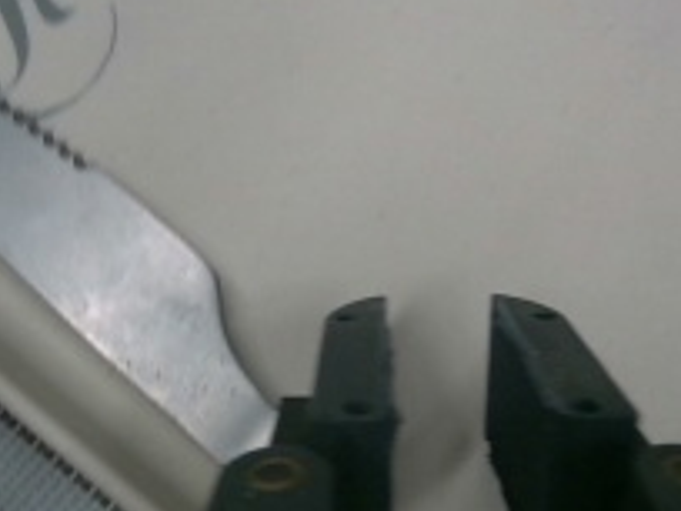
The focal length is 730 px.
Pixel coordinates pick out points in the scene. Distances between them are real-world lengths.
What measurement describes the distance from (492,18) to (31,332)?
94mm

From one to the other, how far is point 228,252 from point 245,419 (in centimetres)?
2.7

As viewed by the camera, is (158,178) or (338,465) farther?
(158,178)

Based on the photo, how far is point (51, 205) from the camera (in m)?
0.12

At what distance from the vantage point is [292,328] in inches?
4.59

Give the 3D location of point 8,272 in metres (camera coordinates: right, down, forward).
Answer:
(-0.052, 0.003, 0.116)

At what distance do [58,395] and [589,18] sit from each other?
111 millimetres

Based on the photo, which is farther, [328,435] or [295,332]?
[295,332]

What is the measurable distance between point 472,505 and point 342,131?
65 mm

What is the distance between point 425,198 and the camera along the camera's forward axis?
0.12 m

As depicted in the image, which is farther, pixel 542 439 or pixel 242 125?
pixel 242 125

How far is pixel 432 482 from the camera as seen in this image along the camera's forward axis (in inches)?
4.33

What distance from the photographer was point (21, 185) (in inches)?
4.69

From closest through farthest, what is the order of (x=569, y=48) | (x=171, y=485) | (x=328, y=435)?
1. (x=328, y=435)
2. (x=171, y=485)
3. (x=569, y=48)

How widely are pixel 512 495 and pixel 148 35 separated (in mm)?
95

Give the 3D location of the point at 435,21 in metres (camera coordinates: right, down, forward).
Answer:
(0.017, -0.041, 0.131)

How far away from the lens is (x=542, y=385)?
7.5cm

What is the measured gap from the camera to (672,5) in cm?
13.5

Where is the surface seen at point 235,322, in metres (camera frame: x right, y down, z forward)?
(-0.017, 0.011, 0.116)

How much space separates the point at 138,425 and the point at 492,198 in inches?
2.69

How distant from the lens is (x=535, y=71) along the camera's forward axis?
130 millimetres

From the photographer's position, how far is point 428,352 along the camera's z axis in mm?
117

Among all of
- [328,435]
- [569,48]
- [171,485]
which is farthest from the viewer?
[569,48]
